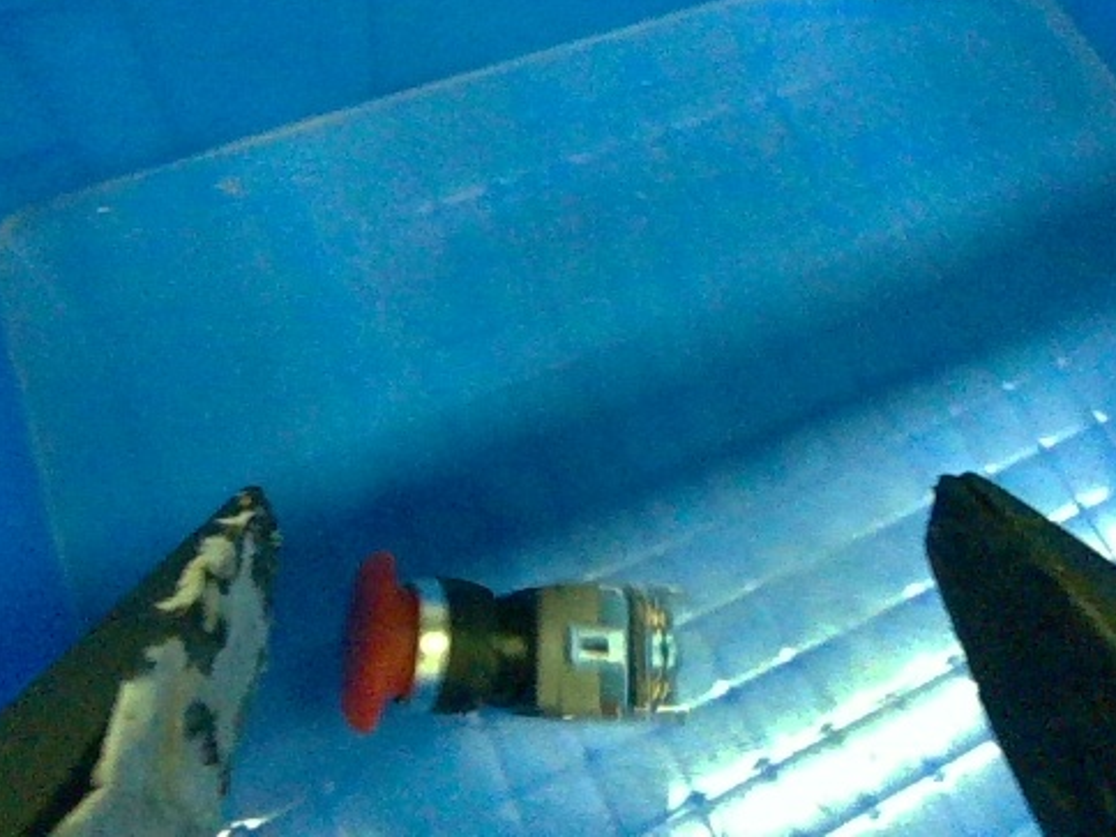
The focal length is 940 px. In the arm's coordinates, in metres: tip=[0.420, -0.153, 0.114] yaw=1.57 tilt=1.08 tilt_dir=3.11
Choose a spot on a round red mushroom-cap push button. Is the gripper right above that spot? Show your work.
Round red mushroom-cap push button: pixel (381, 635)
Where the gripper would land: (542, 722)
Error right in the picture ≈ -0.036 m
Error up in the picture ≈ 0.015 m
Picture right, in the arm's axes = (cos(yaw), sin(yaw)) = (cos(1.57), sin(1.57)) = (0.001, 1.000)
Picture up, in the arm's axes = (-sin(yaw), cos(yaw)) = (-1.000, 0.001)
Move = error right × picture right + error up × picture up = -0.036 × (0.001, 1.000) + 0.015 × (-1.000, 0.001) = (-0.015, -0.036) m
Target = tip + move = (0.420, -0.153) + (-0.015, -0.036) = (0.405, -0.189) m
Distance to move = √((-0.015)² + (-0.036)²) = 0.039 m
Lined up (within 0.02 m)? 0.039 ≥ 0.02, so no
